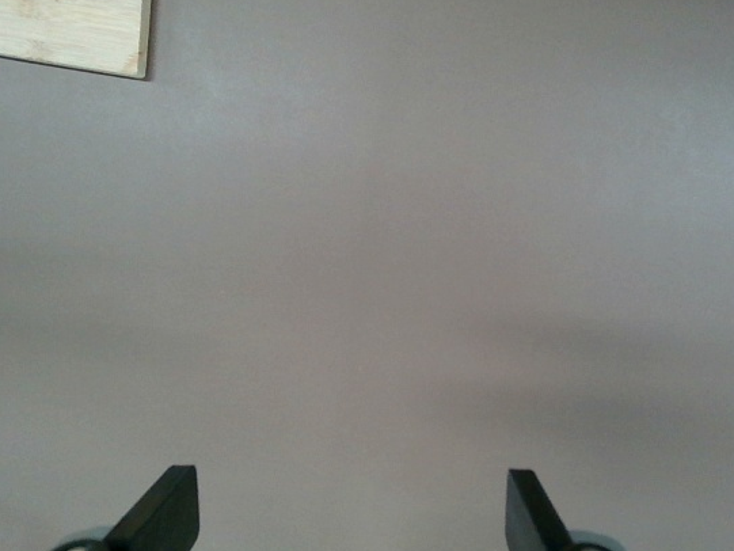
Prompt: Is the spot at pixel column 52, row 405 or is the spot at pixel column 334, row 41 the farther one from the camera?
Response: The spot at pixel column 52, row 405.

